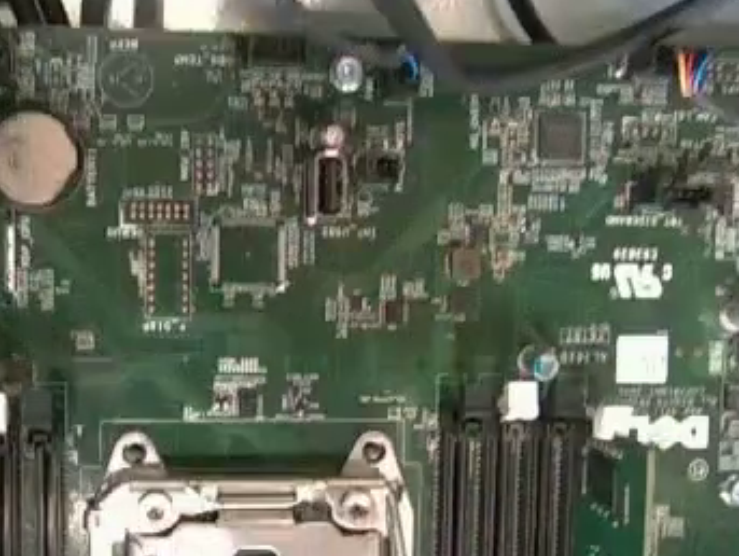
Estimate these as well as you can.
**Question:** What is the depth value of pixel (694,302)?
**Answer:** 8.8 in.

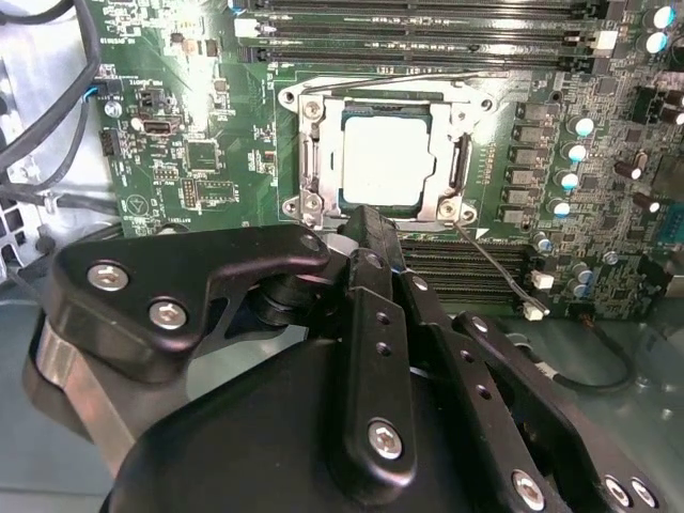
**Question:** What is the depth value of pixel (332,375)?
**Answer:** 3.1 in.

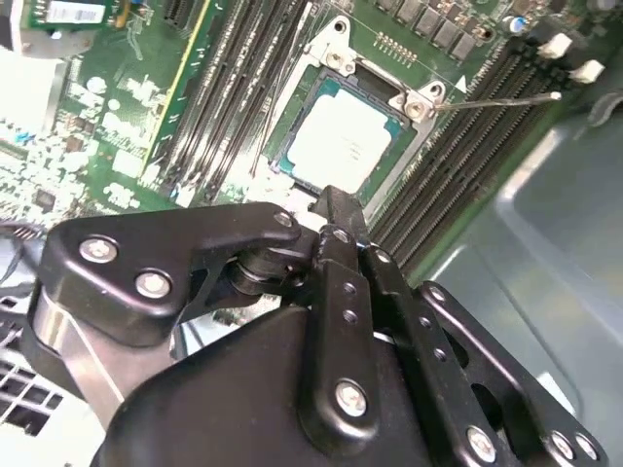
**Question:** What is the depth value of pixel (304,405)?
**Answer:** 2.4 in.

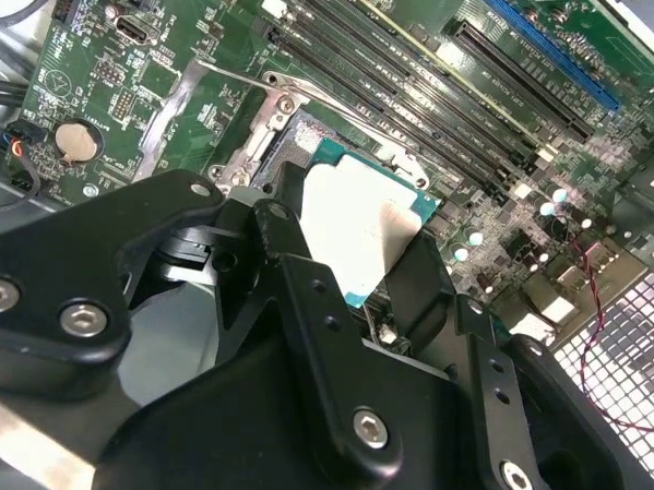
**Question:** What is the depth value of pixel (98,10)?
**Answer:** 7.6 in.

